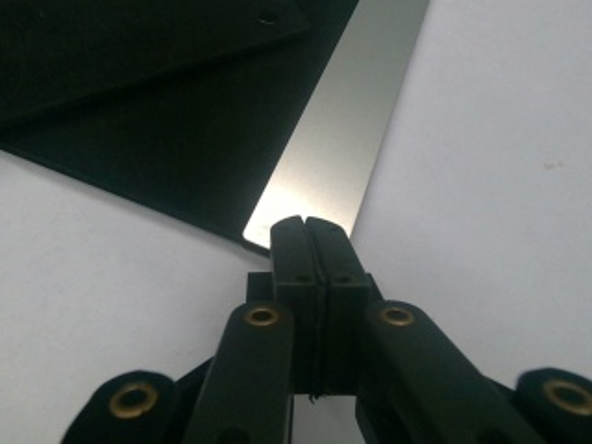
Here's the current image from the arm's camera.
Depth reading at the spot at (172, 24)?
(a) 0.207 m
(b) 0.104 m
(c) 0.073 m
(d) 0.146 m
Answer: d
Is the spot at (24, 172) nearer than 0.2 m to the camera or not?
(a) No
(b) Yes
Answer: b
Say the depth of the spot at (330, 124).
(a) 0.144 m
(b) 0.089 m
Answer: a
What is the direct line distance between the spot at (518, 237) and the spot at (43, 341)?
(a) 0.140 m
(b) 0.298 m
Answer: a
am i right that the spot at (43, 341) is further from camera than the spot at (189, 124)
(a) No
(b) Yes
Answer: a
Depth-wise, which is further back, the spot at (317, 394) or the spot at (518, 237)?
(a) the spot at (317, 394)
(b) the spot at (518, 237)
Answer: b
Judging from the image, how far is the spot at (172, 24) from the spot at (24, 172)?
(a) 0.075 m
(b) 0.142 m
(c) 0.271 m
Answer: a
